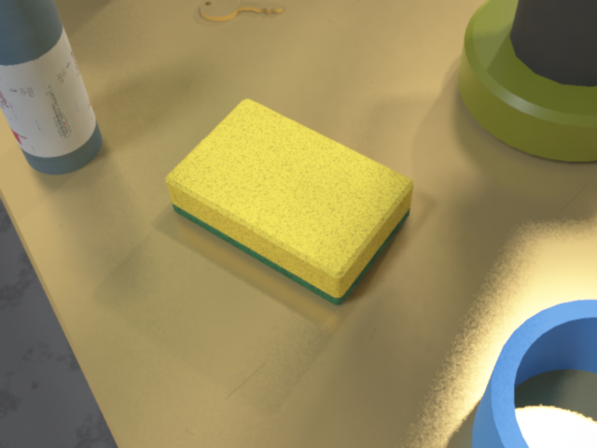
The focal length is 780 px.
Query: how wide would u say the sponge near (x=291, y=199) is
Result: 71 mm
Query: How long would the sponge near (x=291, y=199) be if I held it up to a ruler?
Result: 107 mm
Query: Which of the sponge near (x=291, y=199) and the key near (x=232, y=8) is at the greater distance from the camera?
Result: The key
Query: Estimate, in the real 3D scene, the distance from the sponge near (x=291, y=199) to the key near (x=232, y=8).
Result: 179 mm
